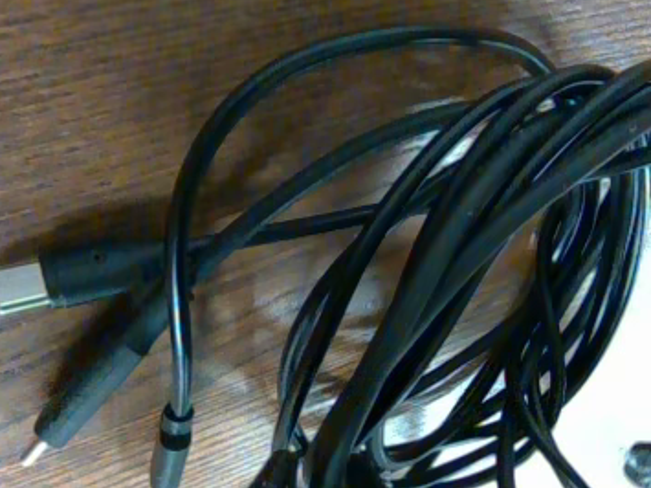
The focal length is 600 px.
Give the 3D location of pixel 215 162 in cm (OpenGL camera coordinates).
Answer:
(-1.9, 1.4, -10.6)

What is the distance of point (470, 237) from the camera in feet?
0.308

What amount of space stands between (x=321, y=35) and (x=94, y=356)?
0.071m

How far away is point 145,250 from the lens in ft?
0.339

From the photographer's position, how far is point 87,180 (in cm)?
9.7

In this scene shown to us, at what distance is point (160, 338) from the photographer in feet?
0.379

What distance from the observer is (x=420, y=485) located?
0.546 ft

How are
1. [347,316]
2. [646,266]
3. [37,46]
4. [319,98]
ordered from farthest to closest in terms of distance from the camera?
[646,266] → [347,316] → [319,98] → [37,46]

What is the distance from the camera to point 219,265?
115 millimetres

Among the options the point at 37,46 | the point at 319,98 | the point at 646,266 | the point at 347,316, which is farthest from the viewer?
the point at 646,266

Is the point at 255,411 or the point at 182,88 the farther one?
the point at 255,411

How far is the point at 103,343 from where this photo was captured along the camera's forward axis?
108 millimetres

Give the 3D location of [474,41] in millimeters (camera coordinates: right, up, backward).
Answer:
(29, 40, -119)

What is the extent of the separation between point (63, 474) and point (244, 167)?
0.071 meters

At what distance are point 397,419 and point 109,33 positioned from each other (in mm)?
115

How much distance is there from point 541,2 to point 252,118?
0.224 feet

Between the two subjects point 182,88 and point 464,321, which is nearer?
point 182,88

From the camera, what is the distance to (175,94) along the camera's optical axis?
0.098 metres

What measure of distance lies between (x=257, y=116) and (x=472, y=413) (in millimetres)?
98

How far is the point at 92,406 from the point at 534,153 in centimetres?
9.0

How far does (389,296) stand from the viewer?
0.139m

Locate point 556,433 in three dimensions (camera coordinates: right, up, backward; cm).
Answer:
(8.3, -6.8, -20.8)

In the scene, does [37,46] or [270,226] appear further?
[270,226]
